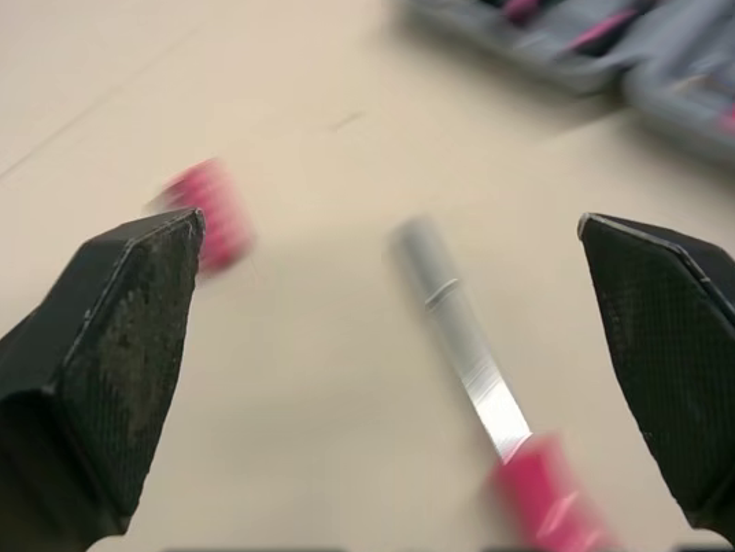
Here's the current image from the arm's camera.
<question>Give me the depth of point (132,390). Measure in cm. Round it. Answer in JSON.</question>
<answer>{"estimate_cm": 7}</answer>
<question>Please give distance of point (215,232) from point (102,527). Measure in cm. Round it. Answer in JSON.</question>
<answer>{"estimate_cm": 19}</answer>
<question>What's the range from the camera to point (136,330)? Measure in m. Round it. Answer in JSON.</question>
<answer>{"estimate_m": 0.07}</answer>
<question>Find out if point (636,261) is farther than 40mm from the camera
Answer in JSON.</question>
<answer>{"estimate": true}</answer>
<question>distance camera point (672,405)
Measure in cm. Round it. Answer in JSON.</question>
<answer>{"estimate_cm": 7}</answer>
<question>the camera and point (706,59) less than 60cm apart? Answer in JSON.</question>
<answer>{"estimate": true}</answer>
